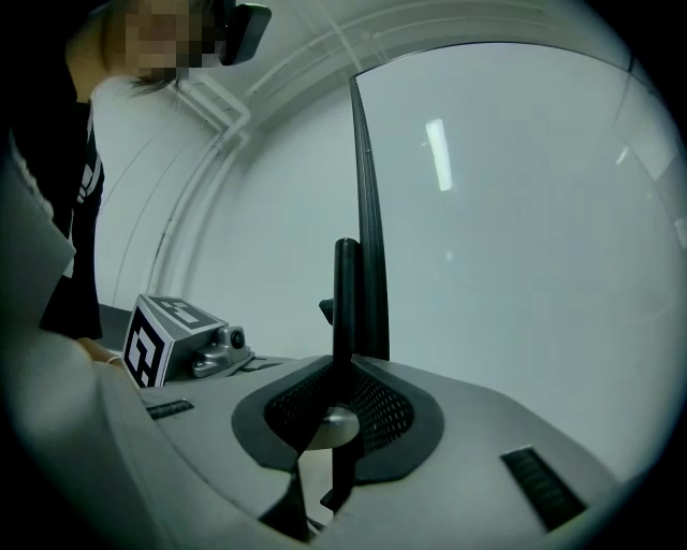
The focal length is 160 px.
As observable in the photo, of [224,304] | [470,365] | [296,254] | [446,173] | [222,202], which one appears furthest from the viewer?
[222,202]

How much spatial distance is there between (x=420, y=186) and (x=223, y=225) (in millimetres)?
1428

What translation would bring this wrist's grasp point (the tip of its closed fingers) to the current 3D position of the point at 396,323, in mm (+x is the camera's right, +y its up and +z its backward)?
(155, -85, -322)

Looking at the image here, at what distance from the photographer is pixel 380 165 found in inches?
22.68

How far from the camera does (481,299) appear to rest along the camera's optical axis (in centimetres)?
34.3

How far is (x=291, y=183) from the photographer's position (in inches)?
33.25

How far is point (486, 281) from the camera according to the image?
1.126 feet

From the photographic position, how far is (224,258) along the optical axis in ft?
3.338

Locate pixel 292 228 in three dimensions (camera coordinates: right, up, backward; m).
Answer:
(-0.238, 0.214, -0.729)

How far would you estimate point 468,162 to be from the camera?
399 millimetres

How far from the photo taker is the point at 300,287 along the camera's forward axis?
2.032 ft

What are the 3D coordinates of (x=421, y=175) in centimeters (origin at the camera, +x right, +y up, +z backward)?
(27.0, 34.1, -48.3)

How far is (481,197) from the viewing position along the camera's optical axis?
0.370m

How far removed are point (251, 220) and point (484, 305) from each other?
3.985 ft

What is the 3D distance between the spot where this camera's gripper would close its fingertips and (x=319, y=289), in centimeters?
47.4

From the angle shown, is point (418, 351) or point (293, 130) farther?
point (293, 130)

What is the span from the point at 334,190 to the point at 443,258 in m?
0.516

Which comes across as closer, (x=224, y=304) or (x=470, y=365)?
(x=470, y=365)

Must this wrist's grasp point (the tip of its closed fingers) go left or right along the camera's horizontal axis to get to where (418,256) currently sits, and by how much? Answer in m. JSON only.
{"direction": "right", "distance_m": 0.218}

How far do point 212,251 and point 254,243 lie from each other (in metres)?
0.562

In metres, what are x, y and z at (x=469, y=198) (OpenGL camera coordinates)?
(0.376, 0.226, -0.387)

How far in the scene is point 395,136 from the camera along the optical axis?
57.6 cm

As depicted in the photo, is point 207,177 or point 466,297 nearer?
point 466,297

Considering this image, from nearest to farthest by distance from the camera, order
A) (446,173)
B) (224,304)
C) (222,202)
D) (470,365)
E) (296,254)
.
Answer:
(470,365) < (446,173) < (296,254) < (224,304) < (222,202)

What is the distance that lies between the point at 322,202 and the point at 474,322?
27.43 inches

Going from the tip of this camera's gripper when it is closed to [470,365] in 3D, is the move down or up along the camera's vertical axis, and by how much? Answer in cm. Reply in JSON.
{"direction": "down", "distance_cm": 18.1}

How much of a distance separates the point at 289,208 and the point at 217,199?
2.867 ft
